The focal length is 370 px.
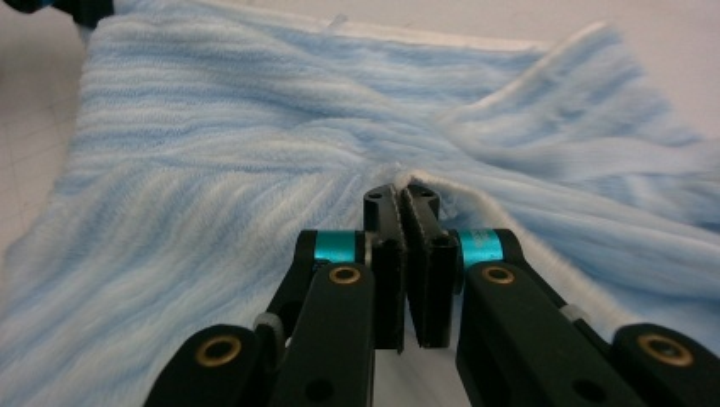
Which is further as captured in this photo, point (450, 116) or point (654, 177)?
point (450, 116)

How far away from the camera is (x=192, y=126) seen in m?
0.16

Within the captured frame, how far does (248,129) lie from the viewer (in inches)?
6.35

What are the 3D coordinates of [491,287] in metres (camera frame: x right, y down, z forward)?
(0.024, 0.015, 0.067)

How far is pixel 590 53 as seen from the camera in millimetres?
174

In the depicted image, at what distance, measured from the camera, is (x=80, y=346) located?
0.10 m

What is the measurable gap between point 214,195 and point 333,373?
0.10m

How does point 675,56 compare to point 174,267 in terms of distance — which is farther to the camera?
point 675,56

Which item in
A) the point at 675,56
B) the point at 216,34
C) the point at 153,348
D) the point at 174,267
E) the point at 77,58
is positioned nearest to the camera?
the point at 153,348

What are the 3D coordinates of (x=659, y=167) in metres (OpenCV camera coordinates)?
(0.119, -0.014, 0.146)

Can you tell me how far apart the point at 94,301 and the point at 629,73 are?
231 millimetres

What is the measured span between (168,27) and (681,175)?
0.22 metres

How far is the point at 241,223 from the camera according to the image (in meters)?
0.12

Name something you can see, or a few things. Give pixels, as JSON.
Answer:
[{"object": "towel", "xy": [403, 178]}]

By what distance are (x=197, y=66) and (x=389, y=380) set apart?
0.15 meters

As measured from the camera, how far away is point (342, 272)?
0.07 meters

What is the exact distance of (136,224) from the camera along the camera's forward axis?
12.1 cm

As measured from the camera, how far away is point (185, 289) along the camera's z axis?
110 mm
